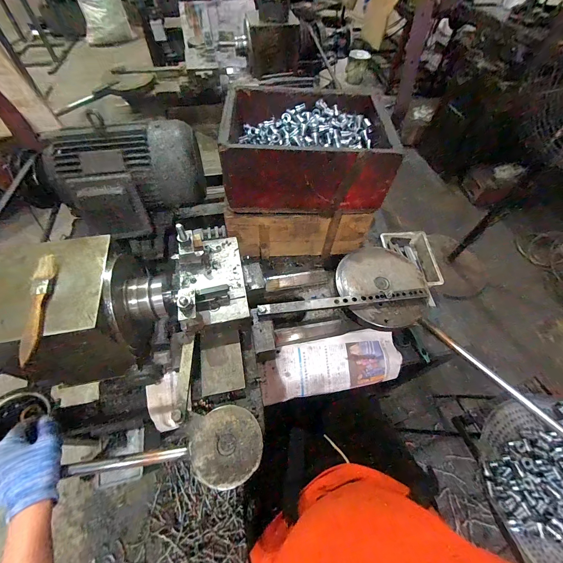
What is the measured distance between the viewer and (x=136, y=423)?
0.58m

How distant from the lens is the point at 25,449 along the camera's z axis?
14.16 inches

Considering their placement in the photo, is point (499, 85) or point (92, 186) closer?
point (92, 186)

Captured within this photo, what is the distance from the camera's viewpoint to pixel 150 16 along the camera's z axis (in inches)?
79.32

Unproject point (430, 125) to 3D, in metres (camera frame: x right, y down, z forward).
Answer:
(1.191, -1.246, 2.179)

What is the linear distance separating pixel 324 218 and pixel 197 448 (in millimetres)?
517

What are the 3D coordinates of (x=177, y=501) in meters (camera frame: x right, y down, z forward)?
(-0.386, 0.816, 1.010)

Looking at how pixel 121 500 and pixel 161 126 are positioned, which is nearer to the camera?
pixel 161 126

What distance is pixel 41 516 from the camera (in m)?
0.33

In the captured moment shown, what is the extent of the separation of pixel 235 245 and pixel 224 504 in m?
0.99

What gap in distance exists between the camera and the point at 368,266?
0.58 meters

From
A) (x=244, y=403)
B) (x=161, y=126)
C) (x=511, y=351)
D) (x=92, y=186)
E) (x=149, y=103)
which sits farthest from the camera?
(x=511, y=351)

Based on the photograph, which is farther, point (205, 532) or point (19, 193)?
point (205, 532)

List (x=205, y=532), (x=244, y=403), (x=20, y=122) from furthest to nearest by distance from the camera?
(x=205, y=532), (x=20, y=122), (x=244, y=403)

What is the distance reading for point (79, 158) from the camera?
21.93 inches

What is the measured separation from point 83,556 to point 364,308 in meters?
1.31

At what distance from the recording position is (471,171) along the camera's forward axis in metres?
2.00

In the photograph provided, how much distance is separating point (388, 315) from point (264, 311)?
0.24 metres

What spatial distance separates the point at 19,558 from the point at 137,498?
3.101 feet

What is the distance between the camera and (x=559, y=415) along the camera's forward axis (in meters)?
0.61

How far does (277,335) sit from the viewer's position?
0.52 metres

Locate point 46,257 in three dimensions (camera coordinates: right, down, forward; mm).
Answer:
(-327, -33, 379)

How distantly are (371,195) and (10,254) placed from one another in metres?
0.63
